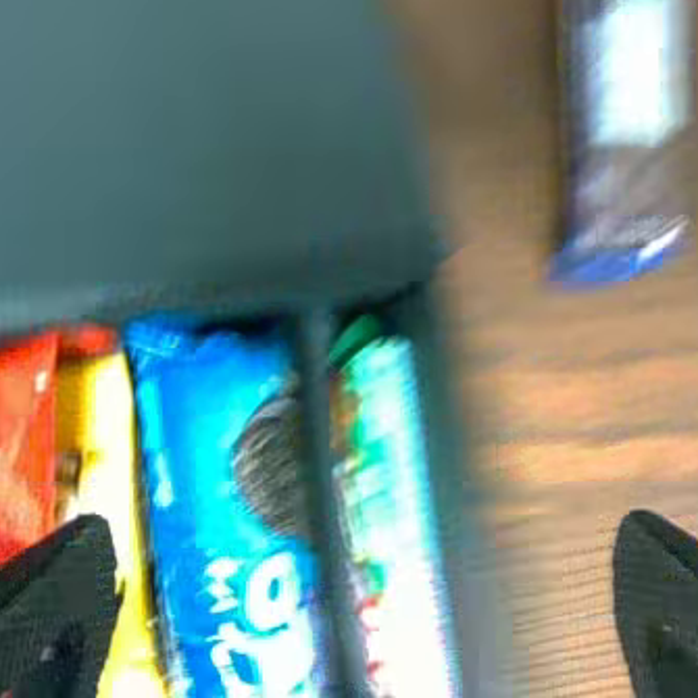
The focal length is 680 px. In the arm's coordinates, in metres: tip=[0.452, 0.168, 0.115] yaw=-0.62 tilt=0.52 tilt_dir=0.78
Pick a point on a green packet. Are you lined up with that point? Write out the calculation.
Green packet: pixel (384, 478)
Where the gripper would land: (326, 479)
Offset right in the picture ≈ 0.016 m
Offset up in the picture ≈ -0.001 m
Picture right, in the arm's axes = (cos(yaw), sin(yaw)) = (cos(-0.62), sin(-0.62)) = (0.814, -0.581)
Picture up, in the arm's axes = (-sin(yaw), cos(yaw)) = (0.581, 0.814)
Move = offset right × picture right + offset up × picture up = 0.016 × (0.814, -0.581) + (-0.001) × (0.581, 0.814) = (0.012, -0.010) m
New position = tip + move = (0.452, 0.168) + (0.012, -0.010) = (0.464, 0.158) m
Length of the move = √(0.012² + (-0.010)²) = 0.016 m
Lined up (within 0.02 m)? 0.016 < 0.02, so yes
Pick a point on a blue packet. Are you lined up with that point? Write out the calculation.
Blue packet: pixel (234, 521)
Where the gripper would land: (326, 479)
Offset right in the picture ≈ -0.024 m
Offset up in the picture ≈ -0.010 m
Picture right, in the arm's axes = (cos(yaw), sin(yaw)) = (cos(-0.62), sin(-0.62)) = (0.814, -0.581)
Picture up, in the arm's axes = (-sin(yaw), cos(yaw)) = (0.581, 0.814)
Move = offset right × picture right + offset up × picture up = -0.024 × (0.814, -0.581) + (-0.010) × (0.581, 0.814) = (-0.025, 0.006) m
New position = tip + move = (0.452, 0.168) + (-0.025, 0.006) = (0.427, 0.174) m
Length of the move = √((-0.025)² + 0.006²) = 0.026 m
Lined up (within 0.02 m)? 0.026 ≥ 0.02, so no
